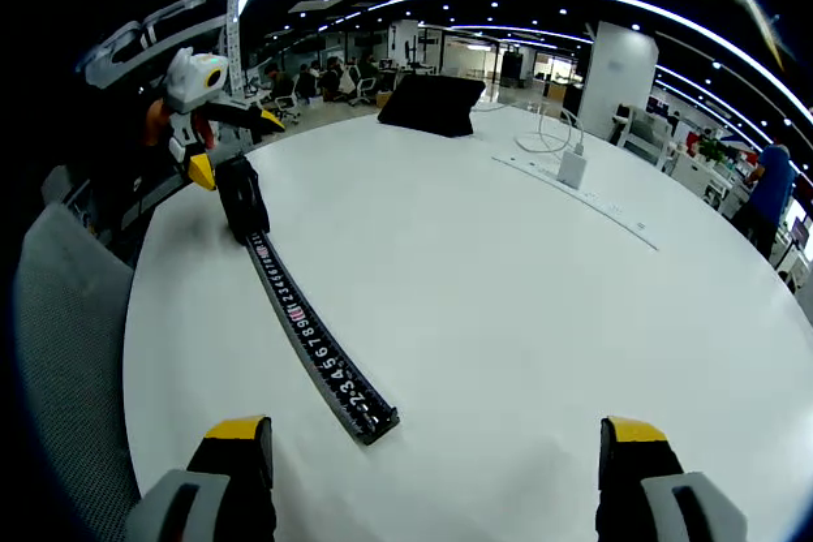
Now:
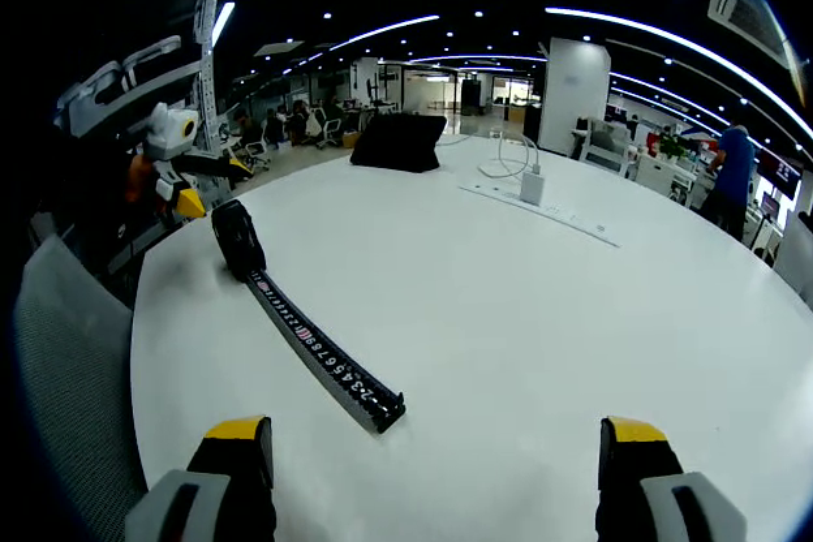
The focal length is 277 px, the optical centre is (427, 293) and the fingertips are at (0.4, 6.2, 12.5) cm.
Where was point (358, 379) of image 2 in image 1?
[350, 379]
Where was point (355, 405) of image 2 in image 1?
[342, 411]
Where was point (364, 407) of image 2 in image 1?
[352, 415]
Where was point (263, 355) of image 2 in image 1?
[253, 332]
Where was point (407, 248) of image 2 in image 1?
[427, 220]
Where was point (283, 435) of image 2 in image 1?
[281, 431]
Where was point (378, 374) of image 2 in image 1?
[370, 377]
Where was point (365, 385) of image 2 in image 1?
[356, 387]
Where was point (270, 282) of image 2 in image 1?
[270, 247]
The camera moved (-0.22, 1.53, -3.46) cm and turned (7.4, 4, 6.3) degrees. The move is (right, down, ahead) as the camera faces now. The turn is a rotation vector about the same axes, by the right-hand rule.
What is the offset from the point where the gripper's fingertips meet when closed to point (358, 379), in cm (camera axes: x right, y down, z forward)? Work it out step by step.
Same point in image 1: (350, 379)
Lens distortion: small
Corrected for the turn = (350, 379) rotated by (-7.4, -4, -6.3) degrees = (337, 432)
Disparity in y = 432 - 379 = 53 px
Pixels from centre = 432 - 293 = 139 px
Depth = (focal length * move down - pixels from centre * move ahead) / disparity = (277 * 1.53 - 139 * (-3.46)) / 53 = (423.81 - (-480.94)) / 53 = 904.75 / 53 = 17.1 cm
Right of the camera ~ -4.5 cm
Down from the camera ~ 5.6 cm
From the fingertips = (right, down, depth) - fingertips = (-4.5, 5.6, 17.1) - (0.4, 6.2, 12.5) = (-4.9, -0.6, 4.6) cm
Between the fingers? no
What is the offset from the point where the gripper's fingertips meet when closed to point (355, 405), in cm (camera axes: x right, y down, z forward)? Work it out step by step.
Same point in image 1: (342, 411)
Lens distortion: small
Corrected for the turn = (342, 411) rotated by (-7.4, -4, -6.3) degrees = (330, 470)
Disparity in y = 470 - 405 = 65 px
Pixels from centre = 470 - 293 = 177 px
Depth = (focal length * move down - pixels from centre * move ahead) / disparity = (277 * 1.53 - 177 * (-3.46)) / 65 = (423.81 - (-612.42)) / 65 = 1036.23 / 65 = 15.9 cm
Right of the camera ~ -4.6 cm
Down from the camera ~ 7.1 cm
From the fingertips = (right, down, depth) - fingertips = (-4.6, 7.1, 15.9) - (0.4, 6.2, 12.5) = (-5.0, 0.9, 3.4) cm
Between the fingers? no
